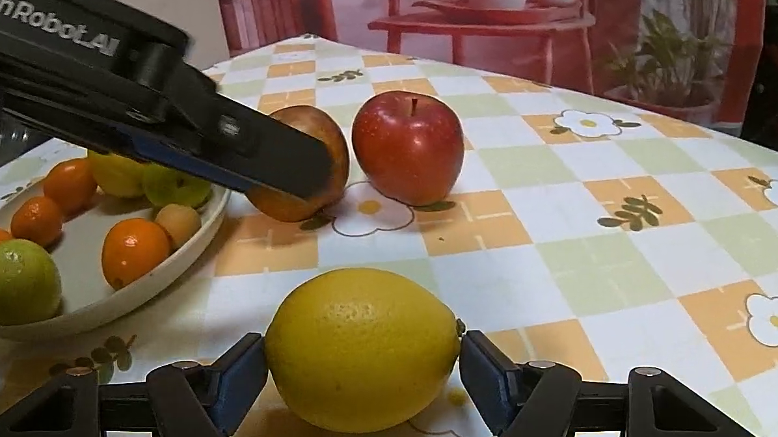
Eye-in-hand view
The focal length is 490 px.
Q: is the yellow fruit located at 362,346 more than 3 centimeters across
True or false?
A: True
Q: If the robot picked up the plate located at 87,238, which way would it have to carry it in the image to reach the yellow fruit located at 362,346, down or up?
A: down
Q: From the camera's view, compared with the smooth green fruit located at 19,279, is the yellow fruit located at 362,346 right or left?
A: right
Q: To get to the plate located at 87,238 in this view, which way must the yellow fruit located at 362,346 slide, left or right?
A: left
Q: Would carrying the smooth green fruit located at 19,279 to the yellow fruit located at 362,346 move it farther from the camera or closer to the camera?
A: closer
